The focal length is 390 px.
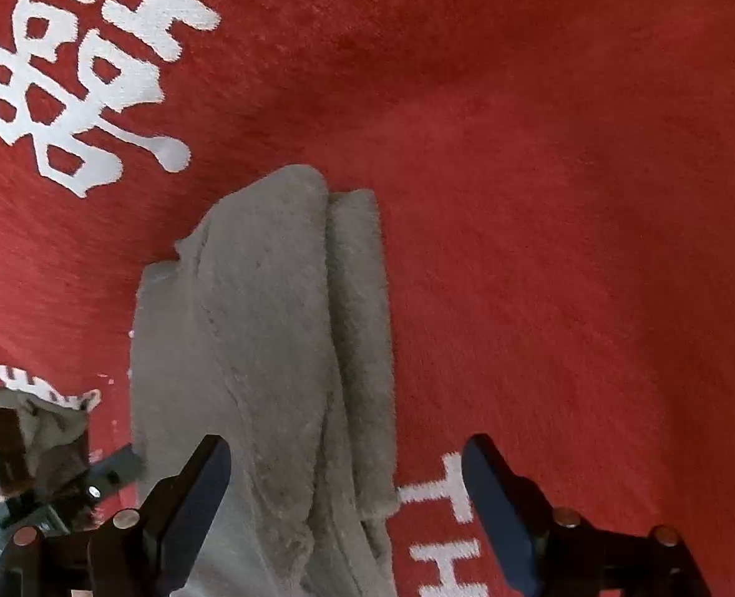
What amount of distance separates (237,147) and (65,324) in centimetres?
35.6

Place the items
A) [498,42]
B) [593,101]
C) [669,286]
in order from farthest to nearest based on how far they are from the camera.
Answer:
1. [498,42]
2. [593,101]
3. [669,286]

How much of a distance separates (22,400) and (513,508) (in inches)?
41.61

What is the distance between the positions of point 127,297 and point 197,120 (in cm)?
25.0

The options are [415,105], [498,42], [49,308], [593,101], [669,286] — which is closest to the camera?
[669,286]

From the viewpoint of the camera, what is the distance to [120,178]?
8.23 inches

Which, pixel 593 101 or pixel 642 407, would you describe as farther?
pixel 593 101

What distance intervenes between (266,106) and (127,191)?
0.389 feet

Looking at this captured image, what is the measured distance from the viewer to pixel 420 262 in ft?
0.582

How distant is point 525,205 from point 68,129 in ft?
0.844

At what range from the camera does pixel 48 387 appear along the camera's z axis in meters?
0.600

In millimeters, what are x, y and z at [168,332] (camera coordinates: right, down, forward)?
(-127, 19, 223)

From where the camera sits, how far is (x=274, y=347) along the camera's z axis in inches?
6.25

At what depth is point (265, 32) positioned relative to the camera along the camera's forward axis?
0.488ft

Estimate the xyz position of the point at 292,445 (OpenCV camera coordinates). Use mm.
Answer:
(-30, 58, 143)

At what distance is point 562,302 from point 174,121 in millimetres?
217

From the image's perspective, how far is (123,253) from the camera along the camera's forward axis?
28.4cm

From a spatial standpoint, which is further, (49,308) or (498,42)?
(49,308)

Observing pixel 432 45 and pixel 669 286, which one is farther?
pixel 432 45

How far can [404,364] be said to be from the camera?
0.170 meters

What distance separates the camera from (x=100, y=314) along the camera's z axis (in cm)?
36.9

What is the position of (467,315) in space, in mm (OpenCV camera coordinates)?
(42, 7, 159)

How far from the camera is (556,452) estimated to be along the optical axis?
12.6cm
